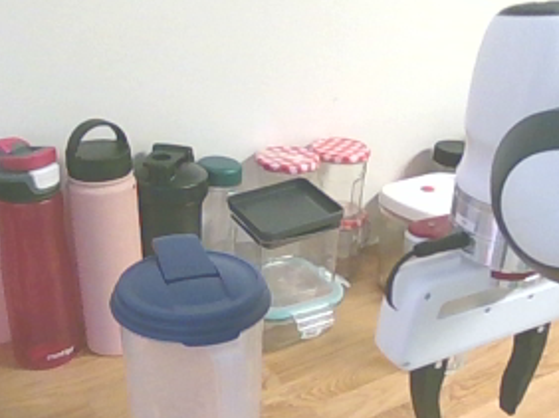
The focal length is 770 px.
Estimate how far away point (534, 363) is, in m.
0.65
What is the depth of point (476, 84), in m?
0.51
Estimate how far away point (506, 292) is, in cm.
58.1
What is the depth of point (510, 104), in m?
0.49
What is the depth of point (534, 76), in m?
0.48
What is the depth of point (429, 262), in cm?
54.0
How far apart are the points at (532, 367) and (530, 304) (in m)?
0.08
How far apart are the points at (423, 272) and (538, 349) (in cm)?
16.5
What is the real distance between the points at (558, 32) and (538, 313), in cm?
23.1
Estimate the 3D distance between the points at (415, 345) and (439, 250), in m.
0.07
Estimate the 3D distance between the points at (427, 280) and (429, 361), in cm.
7.0
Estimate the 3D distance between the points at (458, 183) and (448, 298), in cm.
8.2
